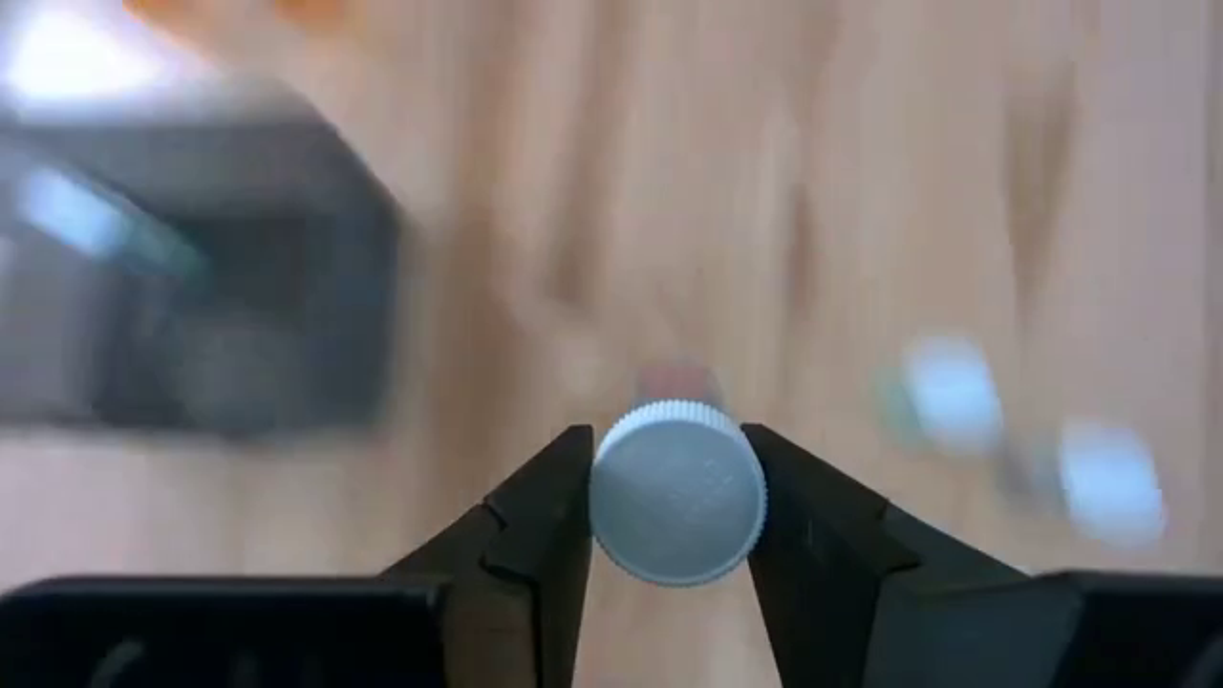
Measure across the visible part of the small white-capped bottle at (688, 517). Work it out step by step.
Real span: about 2.7 cm
Edges: (627, 413), (723, 576)
Span in the image = sqrt((723 - 627)^2 + (576 - 413)^2) = 189 px
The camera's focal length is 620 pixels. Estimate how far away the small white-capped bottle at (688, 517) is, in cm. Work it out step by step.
Distance from the camera = focal length * real span / span in the image = 620 * 2.7 / 189 = 8.9 cm
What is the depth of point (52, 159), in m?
0.28
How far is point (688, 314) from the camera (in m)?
0.30
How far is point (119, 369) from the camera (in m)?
0.31
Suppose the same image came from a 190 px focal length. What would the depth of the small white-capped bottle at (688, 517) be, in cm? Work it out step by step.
Distance from the camera = focal length * real span / span in the image = 190 * 2.7 / 189 = 2.7 cm
